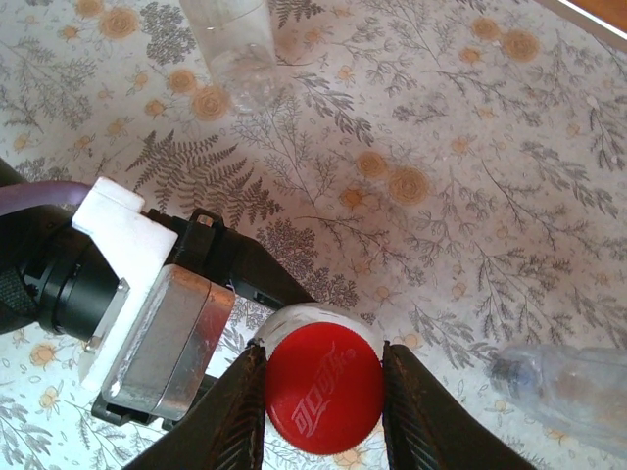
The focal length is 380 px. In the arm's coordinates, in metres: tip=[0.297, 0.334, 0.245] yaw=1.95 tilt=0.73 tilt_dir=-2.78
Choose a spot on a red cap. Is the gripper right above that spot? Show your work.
Red cap: pixel (323, 383)
Where the gripper would land: (322, 366)
Error right in the picture ≈ 0.000 m
Error up in the picture ≈ -0.003 m
Picture right, in the arm's axes = (cos(yaw), sin(yaw)) = (cos(1.95), sin(1.95)) = (-0.370, 0.929)
Picture up, in the arm's axes = (-sin(yaw), cos(yaw)) = (-0.929, -0.370)
Move = error right × picture right + error up × picture up = 0.000 × (-0.370, 0.929) + (-0.003) × (-0.929, -0.370) = (0.003, 0.001) m
Goal = tip + move = (0.297, 0.334) + (0.003, 0.001) = (0.300, 0.335) m
Distance to move = √(0.003² + 0.001²) = 0.003 m
Lined up (within 0.02 m)? 0.003 < 0.02, so yes
